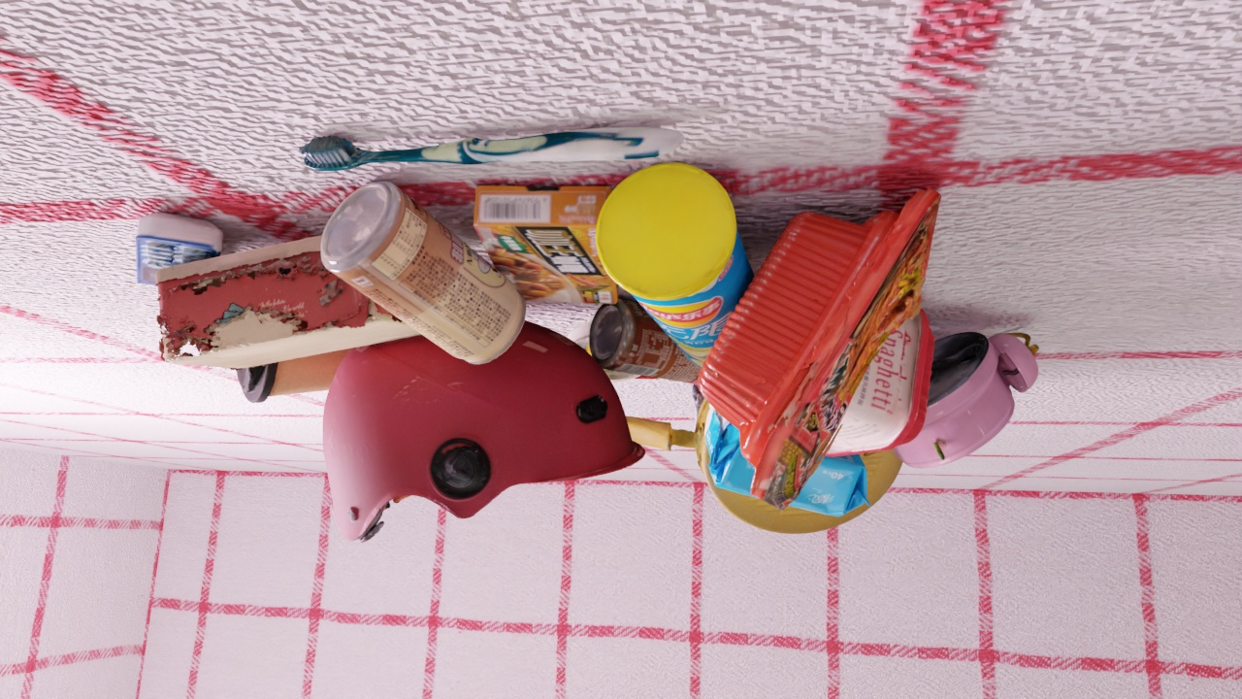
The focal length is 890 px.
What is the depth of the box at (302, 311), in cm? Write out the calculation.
Edge pixels: (161, 357), (385, 311)
True size ~ 14.9 cm
Size in pixels = sqrt((385 - 161)**2 + (357 - 311)**2) = 229 px
Distance from the camera = focal length * true size / size in pixels = 890 * 14.9 / 229 = 57.9 cm
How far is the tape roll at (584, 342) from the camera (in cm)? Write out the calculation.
Edge pixels: (576, 327), (629, 380)
True size ~ 6.7 cm
Size in pixels = sqrt((629 - 576)**2 + (380 - 327)**2) = 75 px
Distance from the camera = focal length * true size / size in pixels = 890 * 6.7 / 75 = 79.5 cm
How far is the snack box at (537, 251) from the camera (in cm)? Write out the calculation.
Edge pixels: (475, 192), (609, 191)
True size ~ 8.3 cm
Size in pixels = sqrt((609 - 475)**2 + (192 - 191)**2) = 134 px
Distance from the camera = focal length * true size / size in pixels = 890 * 8.3 / 134 = 55.1 cm
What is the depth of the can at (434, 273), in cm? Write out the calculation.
Edge pixels: (335, 210), (517, 336)
True size ~ 12.8 cm
Size in pixels = sqrt((517 - 335)**2 + (336 - 210)**2) = 221 px
Distance from the camera = focal length * true size / size in pixels = 890 * 12.8 / 221 = 51.5 cm
